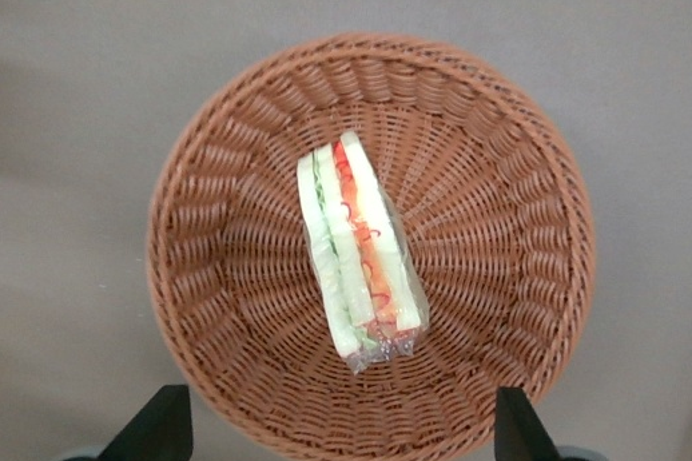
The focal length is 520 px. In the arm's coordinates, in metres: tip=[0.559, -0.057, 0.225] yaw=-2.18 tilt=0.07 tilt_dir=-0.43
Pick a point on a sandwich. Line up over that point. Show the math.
Sandwich: at (357, 263)
Spot straight below the gripper: (363, 310)
Gap right in the image ≈ -0.004 m
Gap up in the image ≈ 0.022 m
Image right, in the arm's axes = (cos(yaw), sin(yaw)) = (cos(-2.18), sin(-2.18)) = (-0.572, -0.820)
Image up, in the arm's axes = (-sin(yaw), cos(yaw)) = (0.820, -0.572)
Move = gap right * image right + gap up * image up = -0.004 * (-0.572, -0.820) + 0.022 * (0.820, -0.572) = (0.020, -0.009) m
Target = tip + move = (0.559, -0.057) + (0.020, -0.009) = (0.579, -0.066) m
Length of the move = sqrt(0.020^2 + (-0.009)^2) = 0.022 m
Already lined up (within 0.02 m)? 0.022 >= 0.02, so no
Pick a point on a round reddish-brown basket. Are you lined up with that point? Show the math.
Round reddish-brown basket: at (210, 303)
Spot straight below the gripper: (363, 310)
Gap right in the image ≈ -0.117 m
Gap up in the image ≈ -0.022 m
Image right, in the arm's axes = (cos(yaw), sin(yaw)) = (cos(-2.18), sin(-2.18)) = (-0.572, -0.820)
Image up, in the arm's axes = (-sin(yaw), cos(yaw)) = (0.820, -0.572)
Move = gap right * image right + gap up * image up = -0.117 * (-0.572, -0.820) + (-0.022) * (0.820, -0.572) = (0.049, 0.109) m
Target = tip + move = (0.559, -0.057) + (0.049, 0.109) = (0.608, 0.052) m
Length of the move = sqrt(0.049^2 + 0.109^2) = 0.120 m
Lined up (within 0.02 m)? 0.120 >= 0.02, so no
